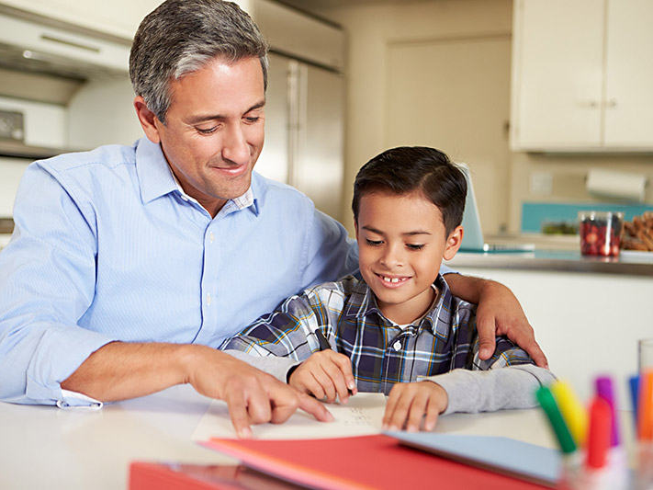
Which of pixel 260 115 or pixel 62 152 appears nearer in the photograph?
pixel 260 115

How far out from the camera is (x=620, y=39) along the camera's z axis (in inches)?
157

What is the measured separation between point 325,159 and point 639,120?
2.02 meters

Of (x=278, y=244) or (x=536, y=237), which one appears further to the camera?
(x=536, y=237)

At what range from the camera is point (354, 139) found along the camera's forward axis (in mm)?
5461

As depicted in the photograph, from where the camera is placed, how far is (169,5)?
1.11 m

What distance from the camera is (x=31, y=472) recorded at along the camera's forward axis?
2.21ft

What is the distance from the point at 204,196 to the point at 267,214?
147 millimetres

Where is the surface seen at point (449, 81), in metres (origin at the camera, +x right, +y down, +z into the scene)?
(0.88, -1.17, 5.16)

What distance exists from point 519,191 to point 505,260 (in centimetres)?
275

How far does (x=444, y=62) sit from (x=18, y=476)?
4.89m

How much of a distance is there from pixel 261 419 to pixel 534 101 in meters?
3.80

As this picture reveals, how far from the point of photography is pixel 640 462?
1.20ft

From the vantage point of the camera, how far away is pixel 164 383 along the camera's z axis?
2.82 ft

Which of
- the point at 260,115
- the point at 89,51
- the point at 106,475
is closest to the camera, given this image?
the point at 106,475

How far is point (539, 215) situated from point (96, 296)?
12.8ft

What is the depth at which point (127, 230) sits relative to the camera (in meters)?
1.17

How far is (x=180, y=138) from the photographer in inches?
45.1

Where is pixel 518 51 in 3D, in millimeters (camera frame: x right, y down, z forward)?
(1121, -1132, 4214)

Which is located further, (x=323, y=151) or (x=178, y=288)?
(x=323, y=151)

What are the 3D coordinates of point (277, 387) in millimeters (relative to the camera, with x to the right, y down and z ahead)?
(-55, 160, 808)

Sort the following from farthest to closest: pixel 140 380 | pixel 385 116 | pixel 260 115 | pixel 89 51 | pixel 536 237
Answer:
pixel 385 116 > pixel 536 237 > pixel 89 51 > pixel 260 115 > pixel 140 380

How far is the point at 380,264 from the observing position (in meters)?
1.26
